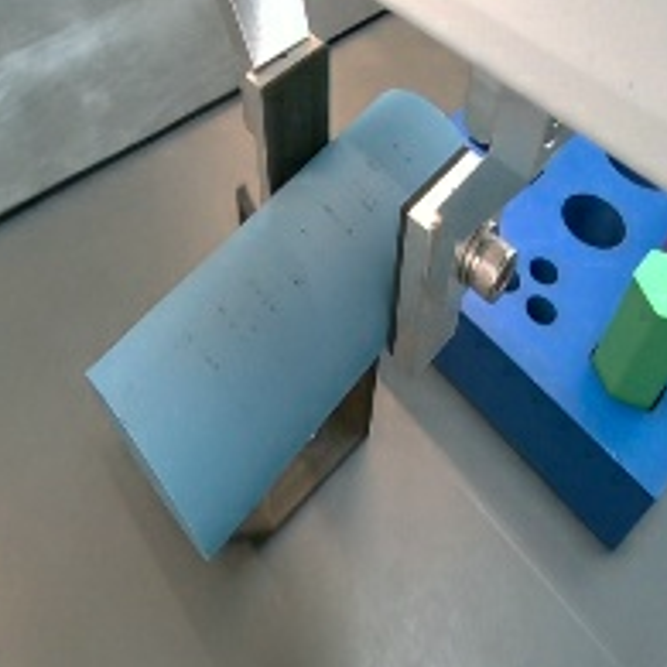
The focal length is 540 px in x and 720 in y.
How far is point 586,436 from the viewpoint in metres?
0.284

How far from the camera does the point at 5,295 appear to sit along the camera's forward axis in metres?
0.378

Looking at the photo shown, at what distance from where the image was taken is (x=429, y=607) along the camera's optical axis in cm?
28.2

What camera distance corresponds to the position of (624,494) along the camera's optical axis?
0.279m

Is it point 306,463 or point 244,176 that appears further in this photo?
point 244,176

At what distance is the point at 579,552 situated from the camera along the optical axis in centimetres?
30.2

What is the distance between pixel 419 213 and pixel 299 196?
0.120 ft

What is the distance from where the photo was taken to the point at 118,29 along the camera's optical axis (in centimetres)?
45.5

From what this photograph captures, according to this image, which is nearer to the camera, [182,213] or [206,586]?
[206,586]

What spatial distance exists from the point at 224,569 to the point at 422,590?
10.9 centimetres

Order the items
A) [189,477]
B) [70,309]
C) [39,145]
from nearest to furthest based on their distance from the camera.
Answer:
1. [189,477]
2. [70,309]
3. [39,145]

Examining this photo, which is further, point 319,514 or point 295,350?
point 319,514

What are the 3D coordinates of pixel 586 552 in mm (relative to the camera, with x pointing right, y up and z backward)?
(146, -95, -302)

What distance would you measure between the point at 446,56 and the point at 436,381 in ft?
1.038

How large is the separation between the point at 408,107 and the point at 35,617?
0.268 metres

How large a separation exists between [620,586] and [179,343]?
28.4 centimetres

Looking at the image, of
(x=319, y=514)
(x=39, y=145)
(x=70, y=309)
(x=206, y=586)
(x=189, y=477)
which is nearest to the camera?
(x=189, y=477)

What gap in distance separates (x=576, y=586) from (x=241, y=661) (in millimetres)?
186

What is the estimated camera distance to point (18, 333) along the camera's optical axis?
36.2 centimetres

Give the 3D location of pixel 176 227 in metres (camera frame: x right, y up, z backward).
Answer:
(-0.123, 0.062, -0.420)

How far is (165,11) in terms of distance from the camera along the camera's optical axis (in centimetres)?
47.5

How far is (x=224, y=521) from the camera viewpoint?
0.111 m

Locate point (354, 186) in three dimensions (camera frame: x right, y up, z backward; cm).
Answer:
(0.5, 2.7, -13.1)
